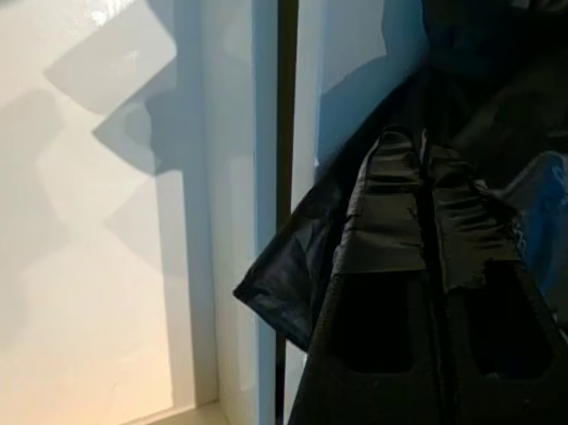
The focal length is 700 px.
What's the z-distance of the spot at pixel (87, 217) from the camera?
15.0 inches.
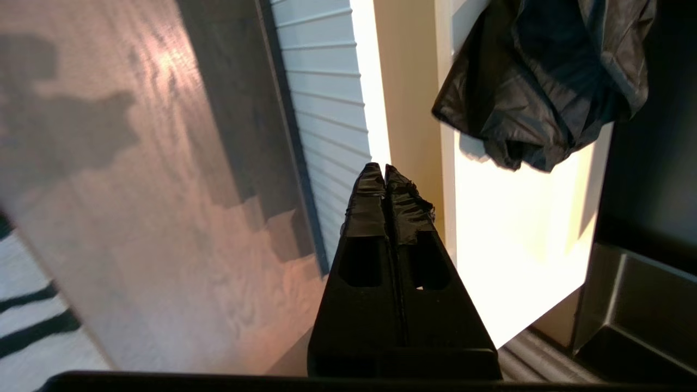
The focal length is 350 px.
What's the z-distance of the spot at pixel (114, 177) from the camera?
21.7 inches.
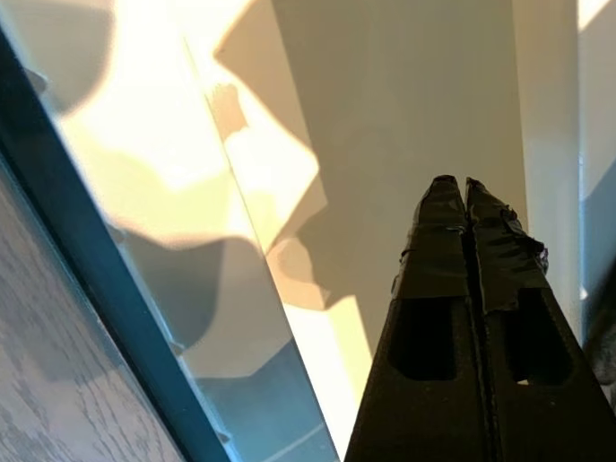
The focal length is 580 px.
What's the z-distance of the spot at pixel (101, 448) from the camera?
23.0 inches.
